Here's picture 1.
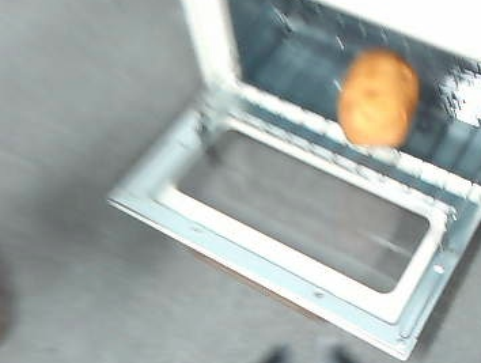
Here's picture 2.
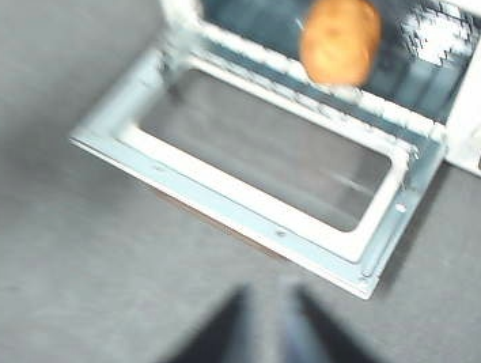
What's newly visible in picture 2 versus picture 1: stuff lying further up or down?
down
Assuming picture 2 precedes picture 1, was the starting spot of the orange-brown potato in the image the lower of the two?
no
